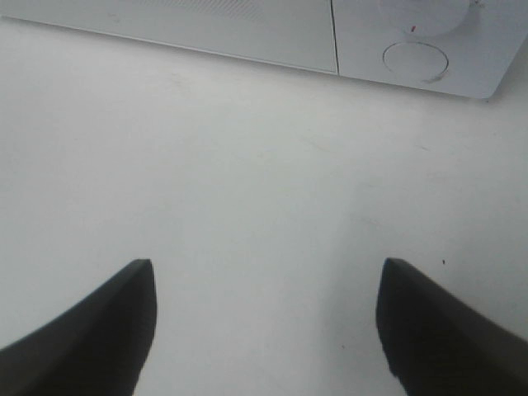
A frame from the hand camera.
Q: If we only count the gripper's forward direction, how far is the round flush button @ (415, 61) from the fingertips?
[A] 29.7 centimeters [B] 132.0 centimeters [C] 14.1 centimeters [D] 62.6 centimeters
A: [C] 14.1 centimeters
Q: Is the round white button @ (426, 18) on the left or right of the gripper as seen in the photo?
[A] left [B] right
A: [B] right
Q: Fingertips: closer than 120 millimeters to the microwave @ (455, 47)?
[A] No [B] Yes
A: [A] No
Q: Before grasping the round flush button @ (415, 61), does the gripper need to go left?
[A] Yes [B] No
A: [B] No
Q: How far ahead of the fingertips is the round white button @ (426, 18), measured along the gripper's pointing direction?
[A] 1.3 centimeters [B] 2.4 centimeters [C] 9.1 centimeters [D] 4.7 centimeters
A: [C] 9.1 centimeters
